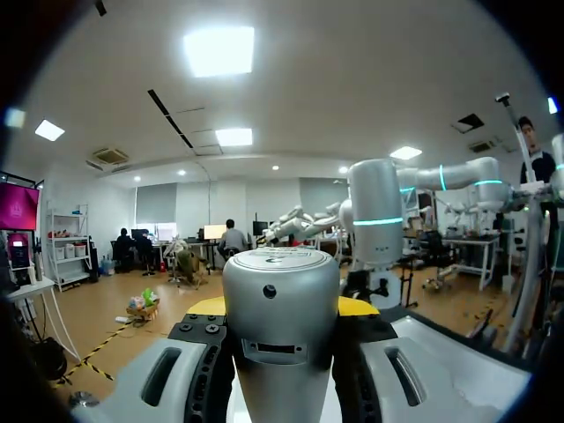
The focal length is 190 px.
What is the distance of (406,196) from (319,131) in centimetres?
263.4

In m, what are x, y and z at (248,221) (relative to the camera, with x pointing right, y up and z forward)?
(-0.994, -0.083, 4.757)

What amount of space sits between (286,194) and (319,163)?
130.3cm

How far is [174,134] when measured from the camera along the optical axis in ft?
7.758

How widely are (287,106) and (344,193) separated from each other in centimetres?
371.0

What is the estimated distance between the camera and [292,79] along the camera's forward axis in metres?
1.595

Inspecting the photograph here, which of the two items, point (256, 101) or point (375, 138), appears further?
point (375, 138)

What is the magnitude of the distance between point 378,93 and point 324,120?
3.155 ft

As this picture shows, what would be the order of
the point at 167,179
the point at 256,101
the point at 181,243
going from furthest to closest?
the point at 167,179 > the point at 181,243 > the point at 256,101

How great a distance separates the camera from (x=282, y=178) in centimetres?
501.0

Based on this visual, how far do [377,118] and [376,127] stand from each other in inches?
11.45

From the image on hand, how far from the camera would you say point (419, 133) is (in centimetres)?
248.1

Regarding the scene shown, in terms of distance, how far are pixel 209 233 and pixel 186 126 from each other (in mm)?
2760

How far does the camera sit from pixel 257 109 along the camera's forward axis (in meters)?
2.149

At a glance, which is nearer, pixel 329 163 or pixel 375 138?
pixel 375 138

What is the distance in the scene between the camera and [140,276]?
10.712ft

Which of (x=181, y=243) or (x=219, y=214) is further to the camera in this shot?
(x=219, y=214)

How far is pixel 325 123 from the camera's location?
2593 mm

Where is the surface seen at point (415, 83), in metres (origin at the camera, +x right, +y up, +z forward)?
(1.468, 1.541, 1.306)

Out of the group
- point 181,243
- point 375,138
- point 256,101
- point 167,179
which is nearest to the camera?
point 256,101

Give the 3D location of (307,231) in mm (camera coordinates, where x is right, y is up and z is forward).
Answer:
(177, -107, 1538)

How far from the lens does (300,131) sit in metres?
2.864

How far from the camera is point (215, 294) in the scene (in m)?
2.786
